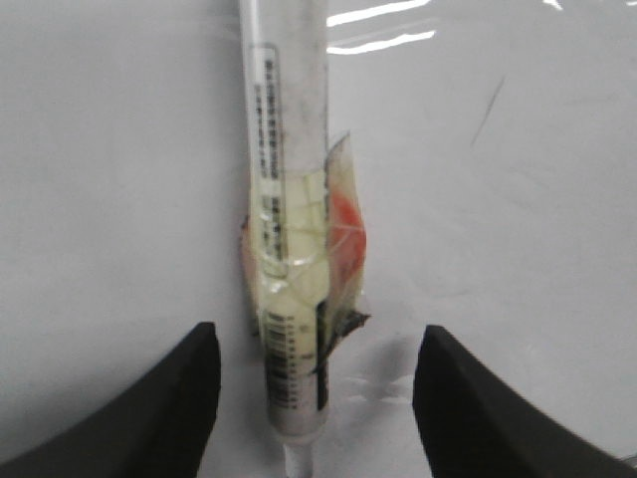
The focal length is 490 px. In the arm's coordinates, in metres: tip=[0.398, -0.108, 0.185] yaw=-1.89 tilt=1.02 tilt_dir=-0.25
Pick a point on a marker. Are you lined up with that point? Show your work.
Marker: pixel (289, 199)
Going straight down, the gripper lands at: (317, 358)
Offset right in the picture ≈ -0.002 m
Offset up in the picture ≈ 0.013 m
Picture right, in the arm's axes = (cos(yaw), sin(yaw)) = (cos(-1.89), sin(-1.89)) = (-0.314, -0.949)
Picture up, in the arm's axes = (-sin(yaw), cos(yaw)) = (0.949, -0.314)
Move = offset right × picture right + offset up × picture up = -0.002 × (-0.314, -0.949) + 0.013 × (0.949, -0.314) = (0.013, -0.002) m
New position = tip + move = (0.398, -0.108) + (0.013, -0.002) = (0.411, -0.110) m
Length of the move = √(0.013² + (-0.002)²) = 0.013 m
Lined up (within 0.02 m)? 0.013 < 0.02, so yes
